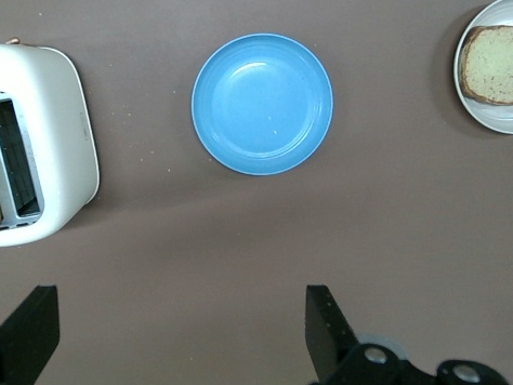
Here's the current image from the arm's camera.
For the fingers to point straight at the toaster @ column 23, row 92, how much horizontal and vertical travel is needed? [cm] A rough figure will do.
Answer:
Left: 19 centimetres, up: 8 centimetres.
